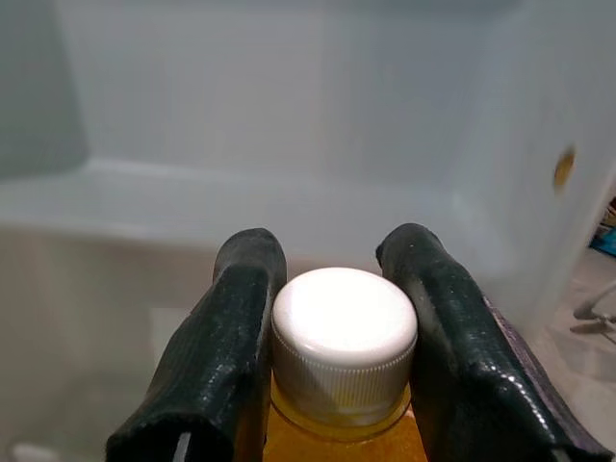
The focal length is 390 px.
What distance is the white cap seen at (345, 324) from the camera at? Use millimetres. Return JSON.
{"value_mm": 68}

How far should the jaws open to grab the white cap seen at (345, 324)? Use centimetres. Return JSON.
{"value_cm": 2.4}

